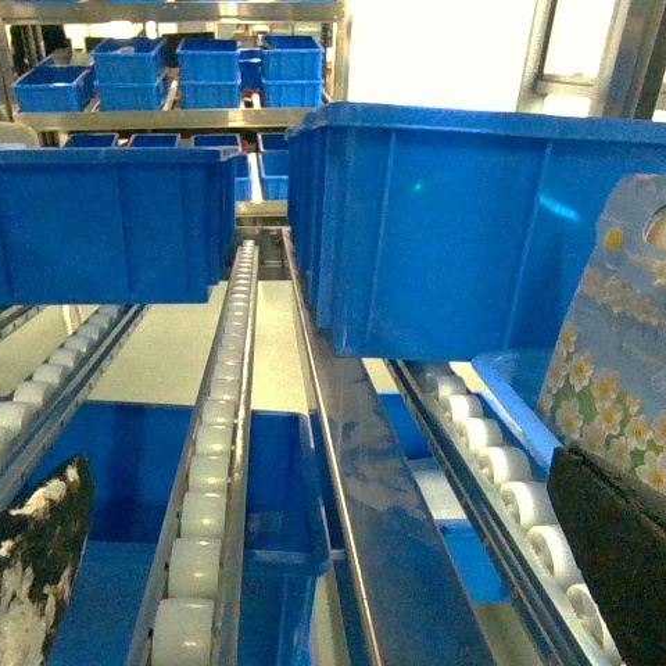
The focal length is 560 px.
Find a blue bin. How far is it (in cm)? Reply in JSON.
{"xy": [453, 255], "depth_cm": 38.3}
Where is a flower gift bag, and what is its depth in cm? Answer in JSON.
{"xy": [625, 394], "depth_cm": 26.6}
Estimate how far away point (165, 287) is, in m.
0.633
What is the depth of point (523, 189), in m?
0.366
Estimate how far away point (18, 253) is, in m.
0.606
